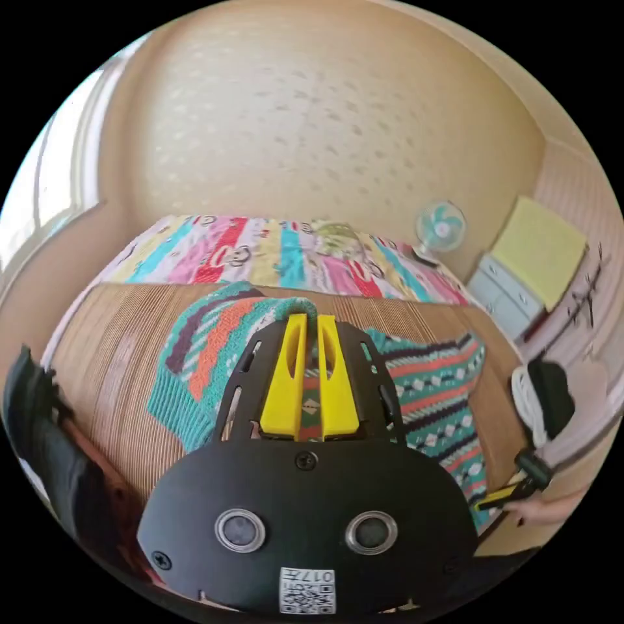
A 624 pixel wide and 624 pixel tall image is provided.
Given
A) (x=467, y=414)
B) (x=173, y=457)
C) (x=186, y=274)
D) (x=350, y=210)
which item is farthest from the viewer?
(x=350, y=210)

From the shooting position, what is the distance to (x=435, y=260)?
128.0 cm

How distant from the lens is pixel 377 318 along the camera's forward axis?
0.693m

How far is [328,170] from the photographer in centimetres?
105.4

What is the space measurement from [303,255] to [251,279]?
0.363 metres

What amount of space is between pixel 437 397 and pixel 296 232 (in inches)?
46.83

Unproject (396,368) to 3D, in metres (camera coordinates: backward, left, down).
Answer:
(-0.504, -0.248, 0.149)

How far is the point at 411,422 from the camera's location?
386 mm

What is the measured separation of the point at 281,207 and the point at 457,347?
4.640 ft

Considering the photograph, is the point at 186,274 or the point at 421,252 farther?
the point at 421,252

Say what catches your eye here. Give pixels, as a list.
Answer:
- wall (312, 130)
- mat (110, 351)
- sweater (214, 338)

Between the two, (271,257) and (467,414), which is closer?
(467,414)

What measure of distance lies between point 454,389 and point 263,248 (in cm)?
104.0

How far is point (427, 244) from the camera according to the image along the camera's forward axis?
1.236 m

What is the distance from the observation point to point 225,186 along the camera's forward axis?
105.1 cm

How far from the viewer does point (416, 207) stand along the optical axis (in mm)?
1238

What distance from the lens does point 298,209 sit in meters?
1.251

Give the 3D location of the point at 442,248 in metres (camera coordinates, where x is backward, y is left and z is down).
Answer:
(-1.170, -1.012, -0.544)
